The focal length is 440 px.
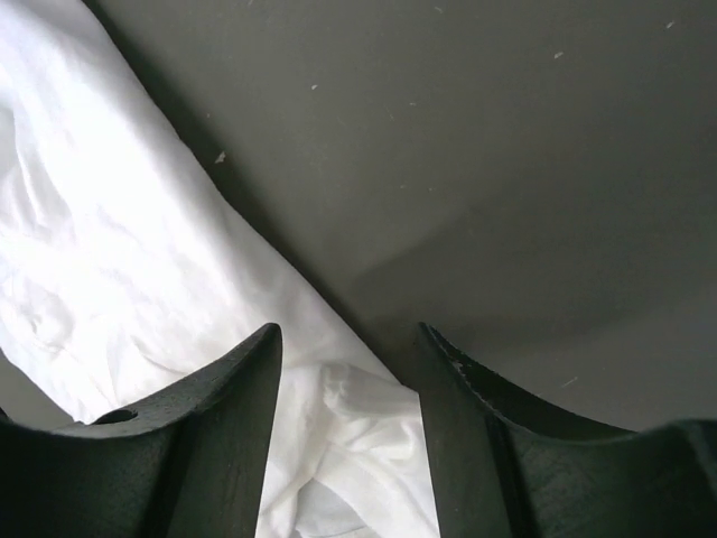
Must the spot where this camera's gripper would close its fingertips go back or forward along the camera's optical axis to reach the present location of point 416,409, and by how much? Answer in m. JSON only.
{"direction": "forward", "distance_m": 0.029}

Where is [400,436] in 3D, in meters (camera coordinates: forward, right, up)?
(0.183, 0.018, -0.069)

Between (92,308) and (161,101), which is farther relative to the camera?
(92,308)

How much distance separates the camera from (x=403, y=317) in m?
0.178

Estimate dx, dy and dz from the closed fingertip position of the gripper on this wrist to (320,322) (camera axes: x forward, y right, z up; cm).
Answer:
(3.1, -1.2, 0.0)

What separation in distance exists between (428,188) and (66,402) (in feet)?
0.850

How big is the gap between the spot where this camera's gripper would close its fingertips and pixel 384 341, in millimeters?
41

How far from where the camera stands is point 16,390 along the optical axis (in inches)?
12.27

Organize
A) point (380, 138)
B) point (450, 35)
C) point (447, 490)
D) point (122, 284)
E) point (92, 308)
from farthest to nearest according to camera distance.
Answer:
1. point (92, 308)
2. point (122, 284)
3. point (380, 138)
4. point (450, 35)
5. point (447, 490)

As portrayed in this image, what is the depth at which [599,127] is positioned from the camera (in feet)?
0.429

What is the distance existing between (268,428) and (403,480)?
98mm

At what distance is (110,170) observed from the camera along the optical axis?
17.2cm

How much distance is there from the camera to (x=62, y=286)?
0.686ft

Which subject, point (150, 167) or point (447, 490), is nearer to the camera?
point (447, 490)

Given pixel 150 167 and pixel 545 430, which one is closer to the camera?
pixel 545 430

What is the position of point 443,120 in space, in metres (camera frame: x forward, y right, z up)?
(0.146, 0.028, 0.051)

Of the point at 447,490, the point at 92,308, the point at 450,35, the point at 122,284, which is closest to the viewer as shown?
the point at 447,490

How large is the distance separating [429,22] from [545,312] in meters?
0.105

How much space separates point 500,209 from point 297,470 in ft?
0.462

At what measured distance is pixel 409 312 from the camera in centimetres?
17.7

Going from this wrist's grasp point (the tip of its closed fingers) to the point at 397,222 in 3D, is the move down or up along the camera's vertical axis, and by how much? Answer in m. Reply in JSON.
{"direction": "up", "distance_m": 0.039}

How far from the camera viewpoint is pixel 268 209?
0.600ft

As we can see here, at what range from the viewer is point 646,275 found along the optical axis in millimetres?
141

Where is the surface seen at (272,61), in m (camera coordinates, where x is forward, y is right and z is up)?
(0.159, -0.031, 0.077)

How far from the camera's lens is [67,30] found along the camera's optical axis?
162 mm

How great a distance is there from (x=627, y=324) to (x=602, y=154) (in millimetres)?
59
